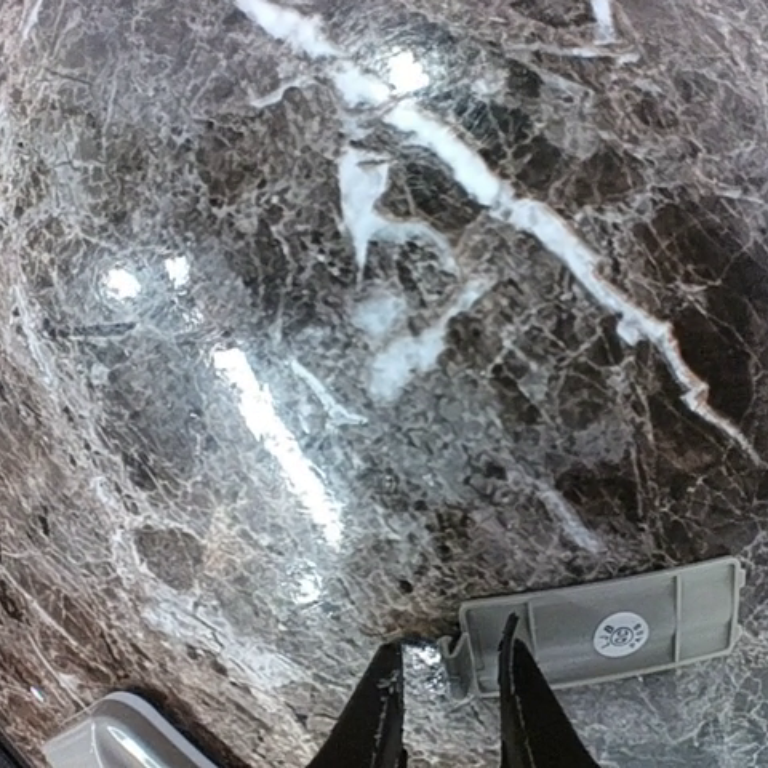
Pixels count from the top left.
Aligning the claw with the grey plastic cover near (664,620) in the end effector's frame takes 4 cm right and 0 cm up.
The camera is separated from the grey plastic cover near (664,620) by 10 cm.
